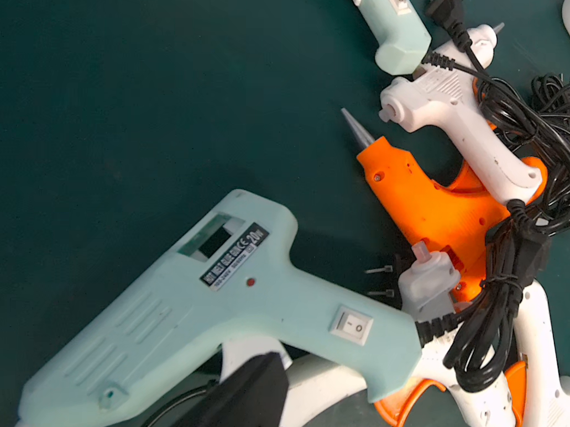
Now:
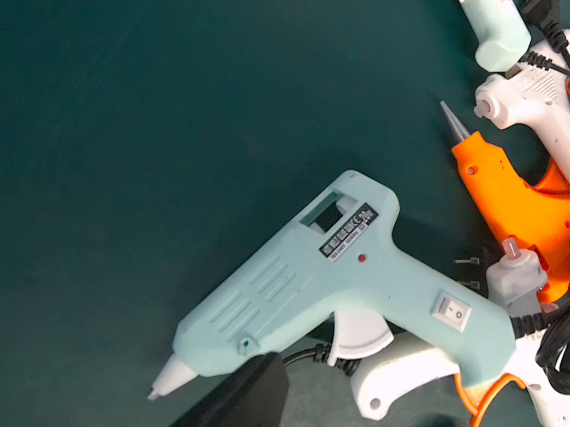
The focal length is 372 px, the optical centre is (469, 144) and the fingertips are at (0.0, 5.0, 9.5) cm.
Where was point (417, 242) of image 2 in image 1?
[320, 256]
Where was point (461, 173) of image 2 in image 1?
[368, 180]
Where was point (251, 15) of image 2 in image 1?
[109, 28]
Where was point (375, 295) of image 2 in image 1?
[267, 320]
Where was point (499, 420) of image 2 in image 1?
[424, 426]
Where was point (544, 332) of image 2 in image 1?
[456, 332]
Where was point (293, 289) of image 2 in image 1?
[169, 326]
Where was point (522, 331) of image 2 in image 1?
[431, 335]
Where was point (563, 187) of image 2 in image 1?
[476, 184]
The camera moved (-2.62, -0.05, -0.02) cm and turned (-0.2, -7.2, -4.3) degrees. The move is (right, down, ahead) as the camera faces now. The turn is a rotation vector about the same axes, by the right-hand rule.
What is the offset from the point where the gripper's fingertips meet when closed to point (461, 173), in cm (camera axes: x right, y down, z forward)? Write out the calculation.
In image 1: (368, 180)
Lens distortion: small
Corrected for the turn = (368, 180) rotated by (0.2, 7.2, 4.3) degrees = (414, 172)
Disparity in x = 414 - 461 = -47 px
Pixels from centre = 414 - 469 = -55 px
Depth = (focal length × move right - pixels from centre × move ahead) / disparity = (372 × (-2.62) - (-55) × (-0.02)) / (-47) = (-974.64 - 1.1) / (-47) = -975.74 / (-47) = 20.8 cm
Right of the camera = (x - centre x) × depth / focal length = (461 - 469) × 20.8 / 372 = -0.4 cm
Down from the camera = (y - centre y) × depth / focal length = (173 - 144) × 20.8 / 372 = 1.6 cm
Offset = (right, down, depth) - fingertips = (-0.4, 1.6, 20.8) - (0.0, 5.0, 9.5) = (-0.4, -3.4, 11.3) cm
Is that point where the fingertips would close? no
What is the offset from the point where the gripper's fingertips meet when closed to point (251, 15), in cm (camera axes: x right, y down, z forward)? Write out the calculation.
In image 1: (109, 28)
Lens distortion: small
Corrected for the turn = (109, 28) rotated by (0.2, 7.2, 4.3) degrees = (198, 16)
Disparity in x = 198 - 251 = -53 px
Pixels from centre = 198 - 469 = -271 px
Depth = (focal length × move right - pixels from centre × move ahead) / disparity = (372 × (-2.62) - (-271) × (-0.02)) / (-53) = (-974.64 - 5.42) / (-53) = -980.06 / (-53) = 18.5 cm
Right of the camera ≈ -10.8 cm
Down from the camera ≈ -6.1 cm
Offset = (right, down, depth) - fingertips = (-10.8, -6.1, 18.5) - (0.0, 5.0, 9.5) = (-10.8, -11.1, 9.0) cm
Is that point where the fingertips would close? no
